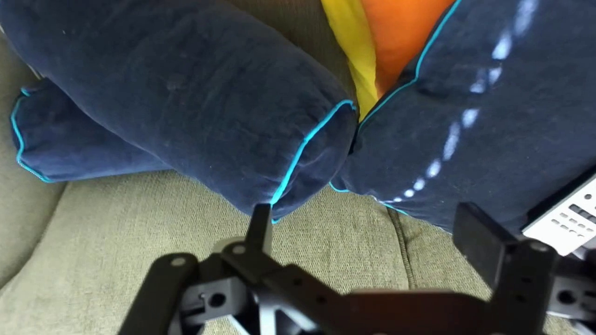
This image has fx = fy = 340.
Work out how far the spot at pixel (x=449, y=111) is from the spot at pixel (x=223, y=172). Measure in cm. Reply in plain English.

The 3D distance between the spot at pixel (x=449, y=111) and the spot at pixel (x=223, y=172) comes to 20.2 centimeters.

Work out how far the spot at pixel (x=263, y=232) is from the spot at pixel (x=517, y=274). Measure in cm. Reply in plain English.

The 3D distance between the spot at pixel (x=263, y=232) and the spot at pixel (x=517, y=274) comes to 8.2 centimeters.

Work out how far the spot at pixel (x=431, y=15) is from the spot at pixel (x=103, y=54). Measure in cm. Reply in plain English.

The 3D distance between the spot at pixel (x=431, y=15) and the spot at pixel (x=103, y=54) comes to 32.1 centimeters.

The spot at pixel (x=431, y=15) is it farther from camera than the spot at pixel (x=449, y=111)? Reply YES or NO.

YES

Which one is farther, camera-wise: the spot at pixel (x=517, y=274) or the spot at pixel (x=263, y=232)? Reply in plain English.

Comparing the spot at pixel (x=263, y=232) and the spot at pixel (x=517, y=274), the more distant object is the spot at pixel (x=263, y=232).

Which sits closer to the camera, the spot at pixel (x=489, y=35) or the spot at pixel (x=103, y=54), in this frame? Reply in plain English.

Between the spot at pixel (x=489, y=35) and the spot at pixel (x=103, y=54), the one closer to the camera is the spot at pixel (x=489, y=35).

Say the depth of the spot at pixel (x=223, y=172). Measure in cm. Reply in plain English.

Relative to the camera, the spot at pixel (x=223, y=172) sits at a depth of 29.8 centimeters.

